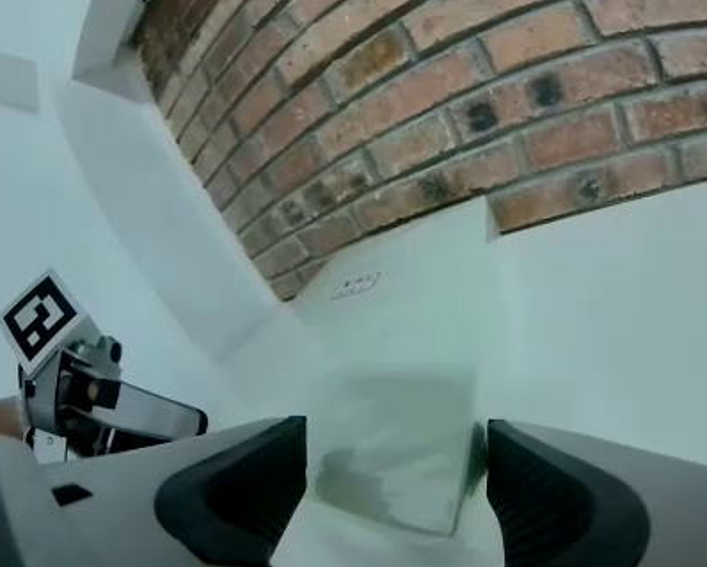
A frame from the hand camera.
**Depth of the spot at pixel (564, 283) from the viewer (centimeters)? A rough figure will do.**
Estimated at 20cm.

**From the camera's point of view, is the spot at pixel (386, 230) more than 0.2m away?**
Yes

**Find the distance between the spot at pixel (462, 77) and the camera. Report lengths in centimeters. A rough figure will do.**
Depth: 23cm.

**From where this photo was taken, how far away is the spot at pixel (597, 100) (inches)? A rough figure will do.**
Roughly 7in from the viewpoint.

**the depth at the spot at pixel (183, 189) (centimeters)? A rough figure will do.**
The depth is 50cm.

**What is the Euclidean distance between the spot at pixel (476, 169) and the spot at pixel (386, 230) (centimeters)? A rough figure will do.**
Just about 15cm.

